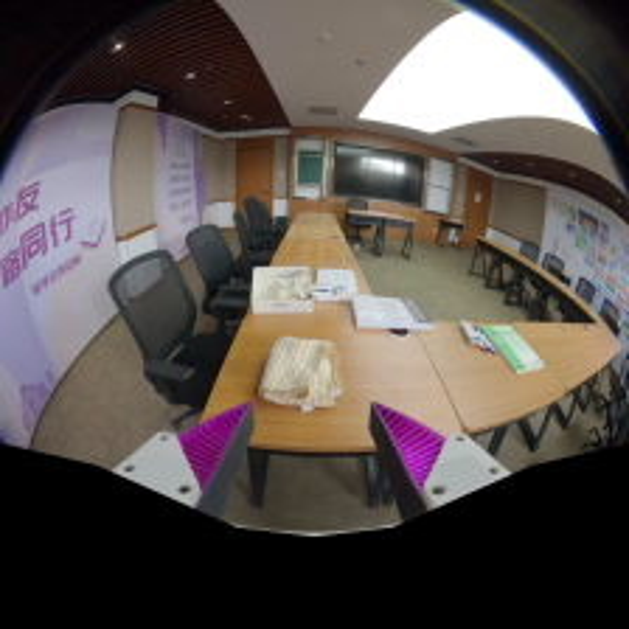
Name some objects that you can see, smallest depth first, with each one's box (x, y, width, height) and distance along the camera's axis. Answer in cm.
- beige folded cloth: [258, 337, 85, 73]; 53.0 cm
- green book: [483, 326, 62, 47]; 74.0 cm
- white book: [351, 295, 81, 36]; 86.5 cm
- white open box: [250, 267, 62, 47]; 90.5 cm
- black mesh office chair: [107, 250, 123, 180]; 93.1 cm
- white book: [312, 270, 45, 30]; 107.1 cm
- black mesh office chair: [185, 225, 65, 104]; 149.4 cm
- black mesh office chair: [233, 211, 39, 56]; 208.2 cm
- black mesh office chair: [244, 197, 40, 53]; 270.7 cm
- black mesh office chair: [258, 199, 31, 34]; 316.4 cm
- black mesh office chair: [345, 197, 28, 50]; 475.6 cm
- wooden door: [236, 138, 39, 78]; 482.5 cm
- large black screen: [334, 143, 90, 62]; 498.4 cm
- wooden door: [461, 168, 30, 79]; 502.8 cm

